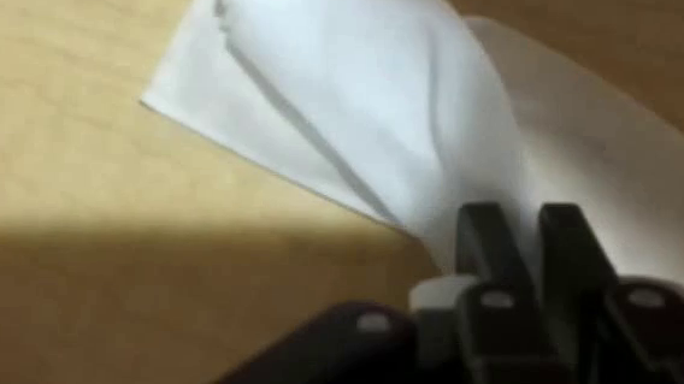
The cloth seen at (367,70) — depth? Tell me briefly. It's about 17.0 centimetres away.
